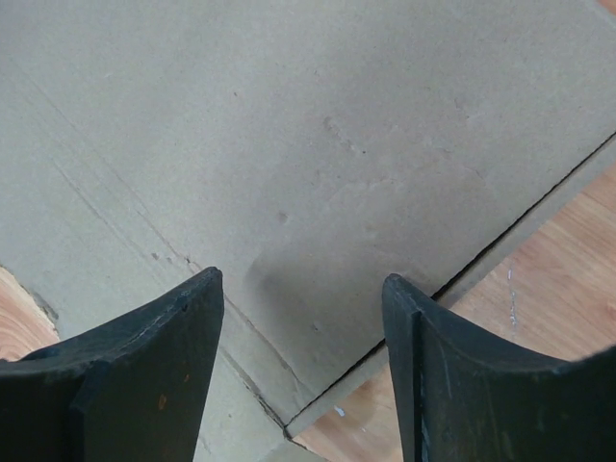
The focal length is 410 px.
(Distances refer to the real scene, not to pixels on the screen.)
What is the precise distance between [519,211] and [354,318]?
6.8cm

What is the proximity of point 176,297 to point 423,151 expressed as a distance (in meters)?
0.094

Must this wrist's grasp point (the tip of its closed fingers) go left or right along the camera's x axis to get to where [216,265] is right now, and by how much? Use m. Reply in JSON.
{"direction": "left", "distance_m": 0.035}

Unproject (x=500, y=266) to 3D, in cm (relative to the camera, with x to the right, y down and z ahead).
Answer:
(9.2, 1.7, 19.5)

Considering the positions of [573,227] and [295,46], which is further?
[573,227]

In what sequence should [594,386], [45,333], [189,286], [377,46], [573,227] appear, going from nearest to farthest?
[594,386], [189,286], [377,46], [573,227], [45,333]

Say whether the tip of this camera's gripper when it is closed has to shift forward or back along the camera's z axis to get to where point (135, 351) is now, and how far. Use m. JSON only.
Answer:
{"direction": "back", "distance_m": 0.070}

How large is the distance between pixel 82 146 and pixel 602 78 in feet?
0.650

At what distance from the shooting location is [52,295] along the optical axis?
192mm

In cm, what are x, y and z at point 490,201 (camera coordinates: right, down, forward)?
(6.1, -1.0, 13.7)

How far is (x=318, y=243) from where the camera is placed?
15.5 cm

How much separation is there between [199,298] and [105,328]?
0.030 metres

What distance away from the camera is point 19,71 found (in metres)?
0.187

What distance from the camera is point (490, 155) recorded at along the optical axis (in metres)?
0.136

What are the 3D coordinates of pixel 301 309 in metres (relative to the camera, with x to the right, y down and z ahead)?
(-0.002, 0.030, 0.158)

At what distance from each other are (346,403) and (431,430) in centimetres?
14.9

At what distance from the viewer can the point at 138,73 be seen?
0.170 m

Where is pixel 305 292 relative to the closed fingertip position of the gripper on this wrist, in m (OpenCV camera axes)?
(0.001, 0.006, 0.008)

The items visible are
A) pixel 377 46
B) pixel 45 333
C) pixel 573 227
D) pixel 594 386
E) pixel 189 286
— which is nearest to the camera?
pixel 594 386

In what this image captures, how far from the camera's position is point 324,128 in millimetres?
152

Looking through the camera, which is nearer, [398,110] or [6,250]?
[398,110]

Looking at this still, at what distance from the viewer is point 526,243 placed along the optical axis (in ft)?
0.625

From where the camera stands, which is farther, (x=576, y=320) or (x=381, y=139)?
(x=576, y=320)

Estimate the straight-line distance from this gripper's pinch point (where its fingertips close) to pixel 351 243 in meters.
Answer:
0.022

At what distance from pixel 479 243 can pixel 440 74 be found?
0.059 m

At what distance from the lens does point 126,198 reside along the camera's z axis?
17.6 centimetres

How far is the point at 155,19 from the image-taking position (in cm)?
16.6
